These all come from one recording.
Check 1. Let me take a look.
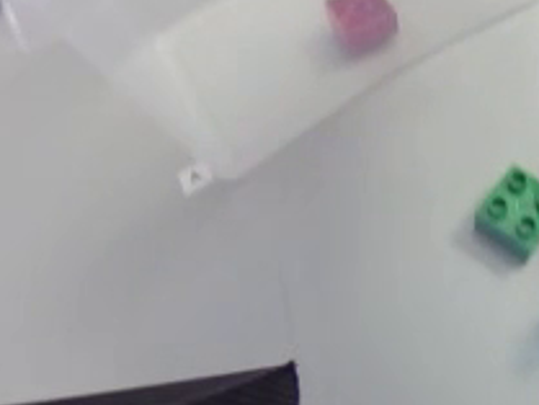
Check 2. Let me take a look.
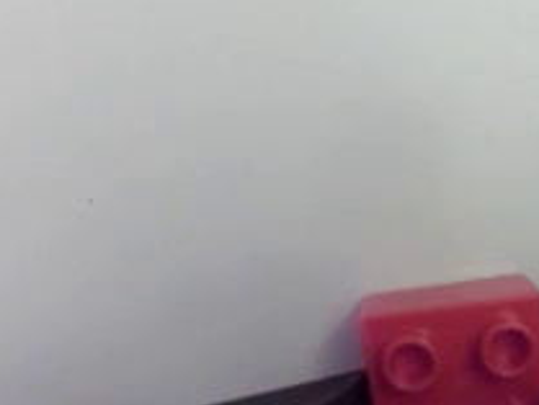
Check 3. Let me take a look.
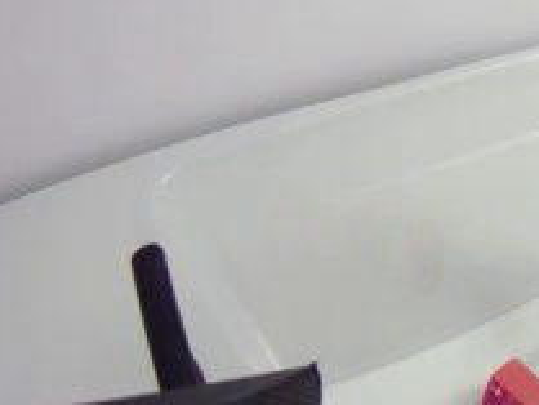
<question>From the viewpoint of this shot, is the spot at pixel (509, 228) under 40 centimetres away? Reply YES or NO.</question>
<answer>YES.</answer>
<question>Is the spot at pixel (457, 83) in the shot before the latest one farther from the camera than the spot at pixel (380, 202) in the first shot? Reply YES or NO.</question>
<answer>NO.</answer>
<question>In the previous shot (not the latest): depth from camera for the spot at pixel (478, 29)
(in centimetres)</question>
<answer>10.5</answer>
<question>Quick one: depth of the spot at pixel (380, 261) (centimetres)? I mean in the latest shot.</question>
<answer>27.7</answer>
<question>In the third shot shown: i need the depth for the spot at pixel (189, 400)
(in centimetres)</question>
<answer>7.4</answer>
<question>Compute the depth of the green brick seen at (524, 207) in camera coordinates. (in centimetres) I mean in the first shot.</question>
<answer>24.6</answer>
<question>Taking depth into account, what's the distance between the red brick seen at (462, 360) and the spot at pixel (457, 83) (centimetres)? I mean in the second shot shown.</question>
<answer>5.2</answer>
